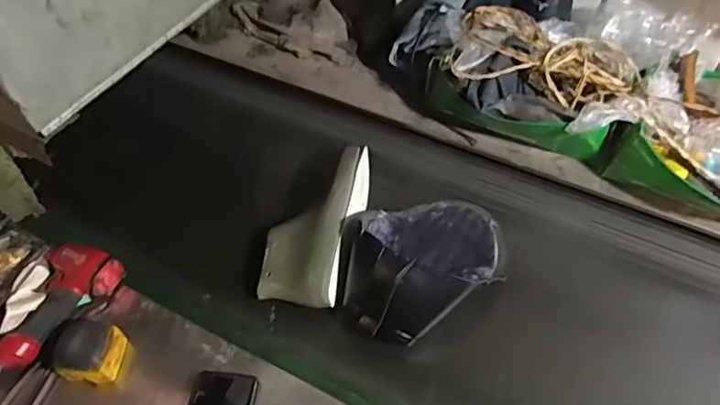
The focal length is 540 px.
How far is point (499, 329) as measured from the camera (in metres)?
0.758

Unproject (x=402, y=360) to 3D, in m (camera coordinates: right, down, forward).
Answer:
(0.057, 0.210, 0.721)

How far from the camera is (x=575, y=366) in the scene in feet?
2.339

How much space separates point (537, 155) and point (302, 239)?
423 millimetres

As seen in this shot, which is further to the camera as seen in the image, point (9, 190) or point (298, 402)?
point (9, 190)

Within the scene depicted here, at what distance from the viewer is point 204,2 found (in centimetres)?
52.4

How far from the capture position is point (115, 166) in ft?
2.921

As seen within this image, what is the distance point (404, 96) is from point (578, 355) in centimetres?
51.3

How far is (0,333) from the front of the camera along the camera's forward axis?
0.680 meters

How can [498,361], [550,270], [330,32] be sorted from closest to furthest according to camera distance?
1. [498,361]
2. [550,270]
3. [330,32]

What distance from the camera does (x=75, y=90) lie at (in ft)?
1.409

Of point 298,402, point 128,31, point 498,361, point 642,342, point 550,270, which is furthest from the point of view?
point 550,270

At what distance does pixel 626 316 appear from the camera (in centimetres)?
84.1

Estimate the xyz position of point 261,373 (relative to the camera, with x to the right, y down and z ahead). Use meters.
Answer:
(-0.120, 0.208, 0.660)

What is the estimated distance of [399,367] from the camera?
2.344 feet

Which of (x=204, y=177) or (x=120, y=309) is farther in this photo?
(x=204, y=177)

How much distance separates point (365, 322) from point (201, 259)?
0.391m

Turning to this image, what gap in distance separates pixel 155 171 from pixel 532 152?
25.20 inches

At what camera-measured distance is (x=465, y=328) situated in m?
0.750

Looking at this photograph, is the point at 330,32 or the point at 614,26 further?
the point at 330,32

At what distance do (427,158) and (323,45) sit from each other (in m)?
0.340

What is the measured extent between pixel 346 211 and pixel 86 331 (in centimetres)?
35.9

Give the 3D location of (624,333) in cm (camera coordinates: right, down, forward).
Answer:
(38.8, 19.2, 79.7)
